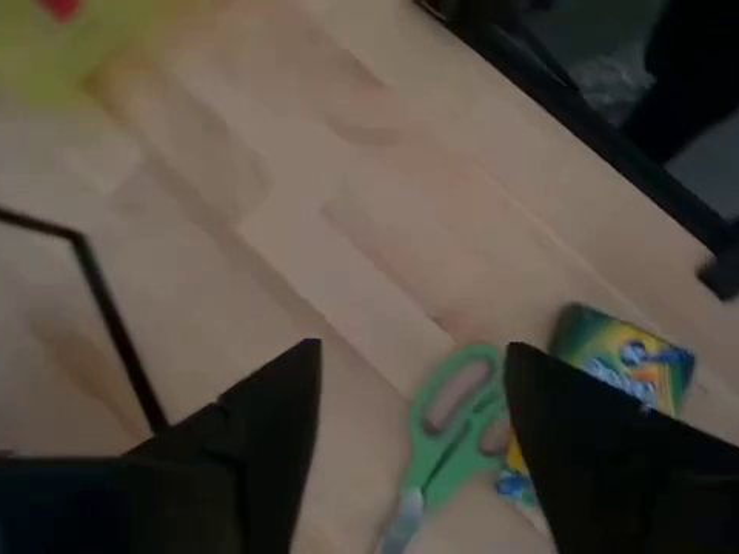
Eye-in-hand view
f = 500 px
Say which is more distant from the camera: the spot at pixel (x=285, y=36) or the green-handled scissors near (x=454, y=428). Answer in JSON. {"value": "spot at pixel (x=285, y=36)"}
The spot at pixel (x=219, y=180) is how far from the camera (cm)? Answer in JSON. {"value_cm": 33.0}
How much more remote from the camera is the spot at pixel (x=568, y=288) than the yellow-green crayon box near (x=625, y=370) (cm)? Answer in JSON. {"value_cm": 4.4}
Looking at this photo, what's the depth of the spot at pixel (x=575, y=325) (cm)? Answer in JSON. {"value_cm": 28.1}
what depth is the spot at pixel (x=484, y=168) at
(Unit: cm) Answer in JSON. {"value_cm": 31.8}
Which is farther from the spot the photo was taken from, the spot at pixel (x=573, y=348) or the spot at pixel (x=404, y=153)? Answer in JSON. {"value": "spot at pixel (x=404, y=153)"}
